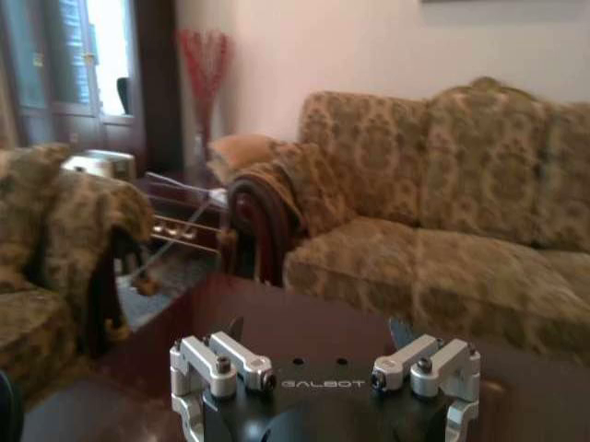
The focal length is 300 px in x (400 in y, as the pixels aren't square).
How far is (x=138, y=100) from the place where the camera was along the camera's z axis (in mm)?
2116

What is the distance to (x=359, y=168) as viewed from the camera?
5.622 feet

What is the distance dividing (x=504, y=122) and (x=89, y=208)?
1.827 meters

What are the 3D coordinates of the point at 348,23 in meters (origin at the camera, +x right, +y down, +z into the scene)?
(0.319, -0.961, 1.918)

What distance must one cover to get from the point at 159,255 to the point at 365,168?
122.4cm

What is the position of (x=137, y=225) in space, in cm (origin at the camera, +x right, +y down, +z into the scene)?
(-61.1, 0.4, 113.9)

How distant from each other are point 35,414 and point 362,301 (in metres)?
0.972

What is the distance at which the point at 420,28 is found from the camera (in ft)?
5.853

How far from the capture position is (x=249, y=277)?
153.2 cm

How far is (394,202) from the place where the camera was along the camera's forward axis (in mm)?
1662

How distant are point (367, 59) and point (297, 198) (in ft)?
3.179

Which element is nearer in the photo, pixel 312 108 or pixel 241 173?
pixel 241 173

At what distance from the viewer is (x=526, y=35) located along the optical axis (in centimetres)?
161.8

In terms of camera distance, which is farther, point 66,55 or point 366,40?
point 66,55

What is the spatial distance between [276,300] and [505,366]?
0.557 m

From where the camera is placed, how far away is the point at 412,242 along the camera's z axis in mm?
1415

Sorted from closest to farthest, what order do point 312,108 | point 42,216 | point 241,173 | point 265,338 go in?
point 265,338, point 42,216, point 241,173, point 312,108

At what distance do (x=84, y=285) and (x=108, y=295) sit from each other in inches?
4.13

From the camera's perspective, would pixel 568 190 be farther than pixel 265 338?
Yes

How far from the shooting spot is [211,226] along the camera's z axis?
1.548 meters

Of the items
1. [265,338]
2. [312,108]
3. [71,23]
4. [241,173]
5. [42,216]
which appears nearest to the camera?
[265,338]

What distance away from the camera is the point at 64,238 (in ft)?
3.236

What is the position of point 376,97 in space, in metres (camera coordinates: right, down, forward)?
(0.446, -0.541, 1.708)
